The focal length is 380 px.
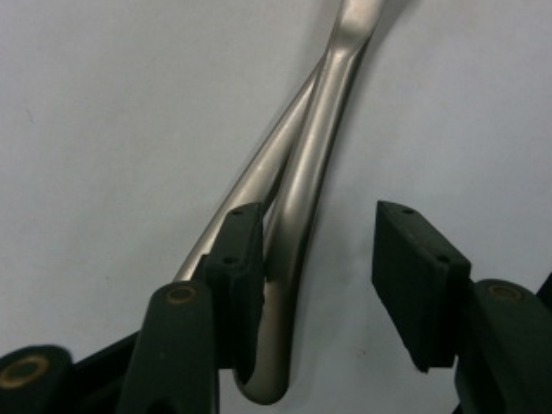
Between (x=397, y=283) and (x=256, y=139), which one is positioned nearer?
(x=397, y=283)

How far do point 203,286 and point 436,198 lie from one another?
84mm

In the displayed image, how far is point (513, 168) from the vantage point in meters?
0.118

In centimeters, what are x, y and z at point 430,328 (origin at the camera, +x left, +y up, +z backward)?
(-3.0, -2.3, -7.2)

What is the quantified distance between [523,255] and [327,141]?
2.91 inches

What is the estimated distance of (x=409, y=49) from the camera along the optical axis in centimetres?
11.9

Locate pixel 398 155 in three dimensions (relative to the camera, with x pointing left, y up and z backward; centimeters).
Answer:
(-4.0, 1.7, -12.0)

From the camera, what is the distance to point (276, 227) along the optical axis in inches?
4.59

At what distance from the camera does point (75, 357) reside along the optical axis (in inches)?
4.87

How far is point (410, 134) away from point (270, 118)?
0.149 feet

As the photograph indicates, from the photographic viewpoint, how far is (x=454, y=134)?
4.68 inches

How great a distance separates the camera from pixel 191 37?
122 mm

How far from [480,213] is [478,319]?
6.7 cm

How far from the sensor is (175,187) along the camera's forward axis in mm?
122

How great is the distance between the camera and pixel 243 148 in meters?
0.121

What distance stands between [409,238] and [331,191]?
4.4 cm

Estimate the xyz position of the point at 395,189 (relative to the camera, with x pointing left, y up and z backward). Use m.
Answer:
(-0.039, 0.006, -0.120)

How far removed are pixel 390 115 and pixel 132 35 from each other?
87 millimetres

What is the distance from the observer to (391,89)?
0.392ft

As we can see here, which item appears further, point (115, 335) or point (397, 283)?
point (115, 335)
